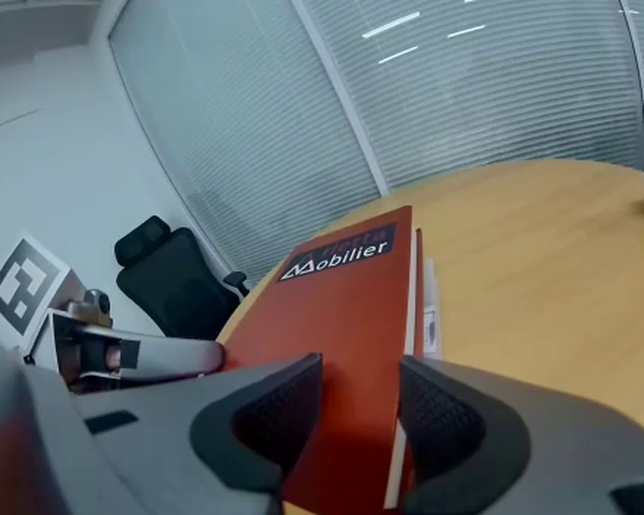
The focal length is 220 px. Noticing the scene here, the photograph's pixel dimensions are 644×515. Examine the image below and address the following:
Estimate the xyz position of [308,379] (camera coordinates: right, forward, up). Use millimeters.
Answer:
(-7, 98, -57)

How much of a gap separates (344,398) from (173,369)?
12.2cm

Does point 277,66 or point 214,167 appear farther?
point 214,167

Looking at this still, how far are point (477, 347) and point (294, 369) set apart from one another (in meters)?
0.191

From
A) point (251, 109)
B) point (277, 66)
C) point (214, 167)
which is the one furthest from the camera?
point (214, 167)

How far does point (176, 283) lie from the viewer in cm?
113.1

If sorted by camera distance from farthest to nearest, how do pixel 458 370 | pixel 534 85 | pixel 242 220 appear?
pixel 242 220
pixel 534 85
pixel 458 370

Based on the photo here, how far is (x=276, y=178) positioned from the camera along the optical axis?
2.923ft

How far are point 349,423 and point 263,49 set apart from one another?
3.251ft

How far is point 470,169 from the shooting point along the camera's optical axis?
1.854ft

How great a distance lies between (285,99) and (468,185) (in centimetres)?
68.4

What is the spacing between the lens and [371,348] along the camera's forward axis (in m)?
0.113

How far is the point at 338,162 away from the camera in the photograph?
0.770 metres

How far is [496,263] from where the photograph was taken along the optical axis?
0.805 ft

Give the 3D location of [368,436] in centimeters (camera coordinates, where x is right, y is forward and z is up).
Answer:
(1.8, 8.5, -8.2)

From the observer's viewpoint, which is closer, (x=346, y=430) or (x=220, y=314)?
(x=346, y=430)

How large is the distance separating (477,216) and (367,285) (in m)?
0.355

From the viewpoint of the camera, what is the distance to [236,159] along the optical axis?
0.897 m

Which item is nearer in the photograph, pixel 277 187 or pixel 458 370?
pixel 458 370

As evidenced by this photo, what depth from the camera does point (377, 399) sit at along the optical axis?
96mm

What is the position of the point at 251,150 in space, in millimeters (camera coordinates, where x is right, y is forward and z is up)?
(-301, 850, 436)

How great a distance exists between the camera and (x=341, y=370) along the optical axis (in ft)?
0.373

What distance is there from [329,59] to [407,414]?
0.850 meters
